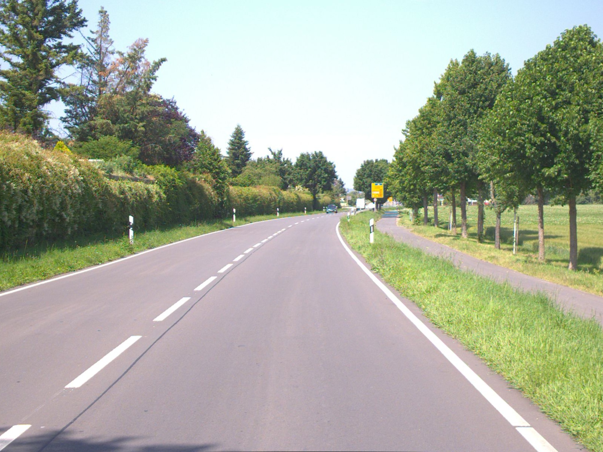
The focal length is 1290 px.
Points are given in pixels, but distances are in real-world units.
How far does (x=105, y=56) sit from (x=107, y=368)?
2312 inches

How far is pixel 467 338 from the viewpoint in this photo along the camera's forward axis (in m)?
14.5

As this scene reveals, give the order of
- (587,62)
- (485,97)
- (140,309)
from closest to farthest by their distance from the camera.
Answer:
(140,309) → (587,62) → (485,97)

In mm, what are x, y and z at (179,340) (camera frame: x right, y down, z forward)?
(-1366, 1267, 14427)

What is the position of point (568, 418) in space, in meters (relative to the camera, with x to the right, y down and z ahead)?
(1.86, 1.33, 8.99)

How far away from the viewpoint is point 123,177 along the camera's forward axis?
50971mm

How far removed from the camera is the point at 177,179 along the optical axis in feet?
223

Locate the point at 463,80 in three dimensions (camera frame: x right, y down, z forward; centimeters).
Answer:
(955, -850, 7591)

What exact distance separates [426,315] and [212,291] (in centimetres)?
556

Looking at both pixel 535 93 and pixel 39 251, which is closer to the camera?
pixel 39 251

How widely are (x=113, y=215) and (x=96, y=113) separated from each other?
25.1 m

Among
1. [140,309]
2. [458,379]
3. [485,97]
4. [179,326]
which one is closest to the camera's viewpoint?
[458,379]

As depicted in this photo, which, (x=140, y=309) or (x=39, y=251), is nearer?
(x=140, y=309)

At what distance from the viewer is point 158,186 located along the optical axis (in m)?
57.4

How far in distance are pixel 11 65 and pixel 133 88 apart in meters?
7.02

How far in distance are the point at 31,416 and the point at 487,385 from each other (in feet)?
12.8

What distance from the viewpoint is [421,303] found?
19.6m

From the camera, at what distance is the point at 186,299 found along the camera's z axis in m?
20.1

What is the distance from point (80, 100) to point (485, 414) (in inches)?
2512

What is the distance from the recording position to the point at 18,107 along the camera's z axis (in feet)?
216

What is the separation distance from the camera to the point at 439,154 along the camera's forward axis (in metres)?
75.3

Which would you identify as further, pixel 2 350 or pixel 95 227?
pixel 95 227

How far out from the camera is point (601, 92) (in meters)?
43.8
